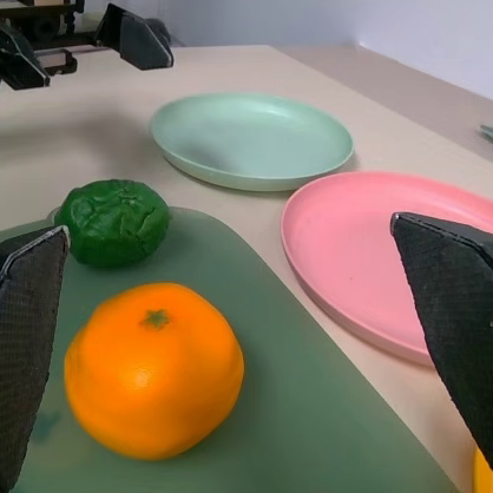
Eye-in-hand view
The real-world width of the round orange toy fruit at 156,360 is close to 7.0 cm.
